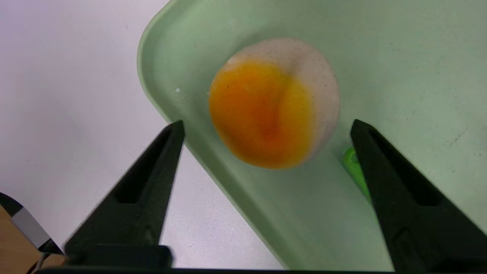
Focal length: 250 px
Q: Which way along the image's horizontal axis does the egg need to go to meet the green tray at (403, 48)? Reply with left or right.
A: right
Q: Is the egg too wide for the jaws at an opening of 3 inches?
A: nope
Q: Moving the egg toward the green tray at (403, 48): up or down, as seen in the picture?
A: up
